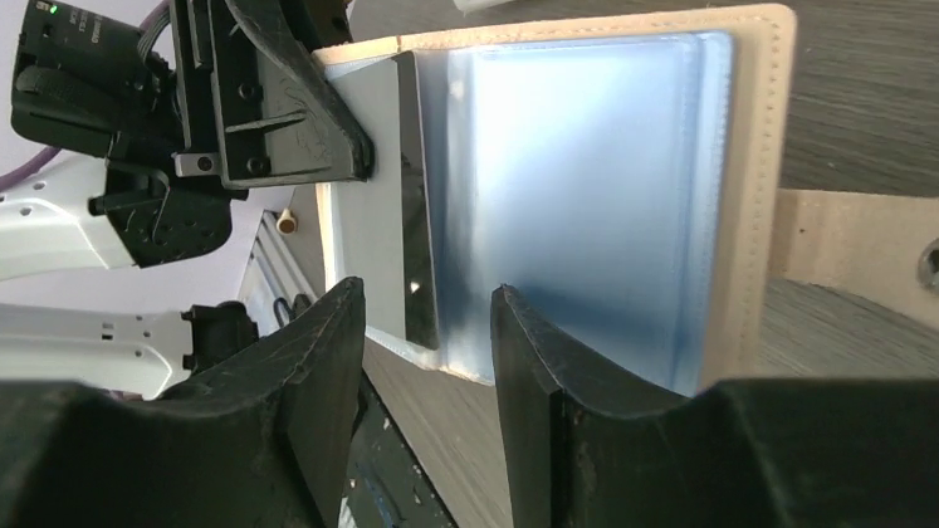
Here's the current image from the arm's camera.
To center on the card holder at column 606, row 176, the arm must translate right.
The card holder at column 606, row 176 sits 0.12 meters from the camera.
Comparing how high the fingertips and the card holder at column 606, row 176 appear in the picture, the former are lower.
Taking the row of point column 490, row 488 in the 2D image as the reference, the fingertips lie above it.
